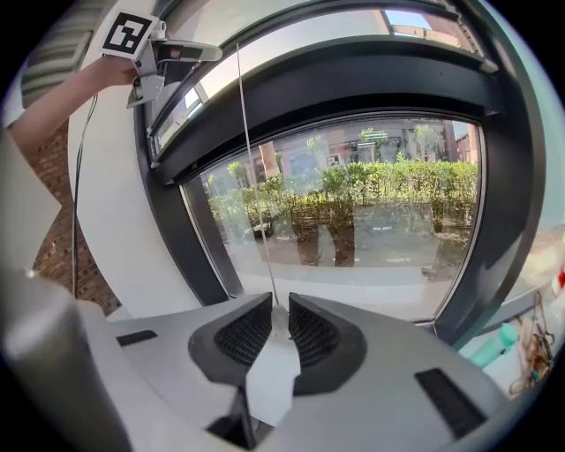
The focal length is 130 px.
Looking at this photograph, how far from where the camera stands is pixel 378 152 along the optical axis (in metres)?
0.26

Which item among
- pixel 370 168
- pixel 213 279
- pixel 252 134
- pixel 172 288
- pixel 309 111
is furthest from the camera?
pixel 213 279

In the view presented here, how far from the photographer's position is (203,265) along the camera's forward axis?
50.7 cm

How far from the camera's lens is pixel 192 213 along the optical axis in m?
0.47

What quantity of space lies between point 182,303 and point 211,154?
564 mm

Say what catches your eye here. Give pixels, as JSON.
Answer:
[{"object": "thin white pull cord", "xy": [253, 177]}]

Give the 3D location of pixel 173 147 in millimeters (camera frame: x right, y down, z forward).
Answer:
(-271, -200, 251)

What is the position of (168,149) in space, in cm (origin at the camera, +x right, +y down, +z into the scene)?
(-29.4, -20.2, 25.5)

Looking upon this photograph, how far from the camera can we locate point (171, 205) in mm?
397

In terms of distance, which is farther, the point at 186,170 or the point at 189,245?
the point at 189,245

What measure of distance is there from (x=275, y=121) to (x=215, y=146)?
12.3 centimetres

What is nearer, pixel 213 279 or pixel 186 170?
pixel 186 170

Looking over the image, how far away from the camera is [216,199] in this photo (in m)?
0.52

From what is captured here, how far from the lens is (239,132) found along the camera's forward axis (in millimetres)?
190

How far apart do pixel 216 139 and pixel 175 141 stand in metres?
0.14

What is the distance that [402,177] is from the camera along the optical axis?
0.27 m

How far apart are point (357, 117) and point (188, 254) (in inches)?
25.22

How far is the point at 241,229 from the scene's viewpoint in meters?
0.56
